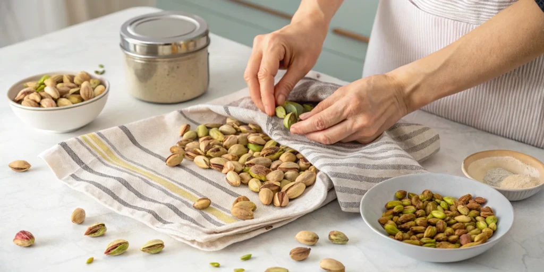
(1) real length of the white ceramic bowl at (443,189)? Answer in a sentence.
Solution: Tip to tip, the white ceramic bowl at (443,189) measures about 16.9 centimeters.
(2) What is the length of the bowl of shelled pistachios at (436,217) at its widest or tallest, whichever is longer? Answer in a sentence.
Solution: A ruler laid along the bowl of shelled pistachios at (436,217) would read about 16.5 centimeters.
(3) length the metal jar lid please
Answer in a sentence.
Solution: Taking its longest dimension, the metal jar lid measures about 11.9 centimeters.
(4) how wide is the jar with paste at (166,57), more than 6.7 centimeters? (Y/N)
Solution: Y
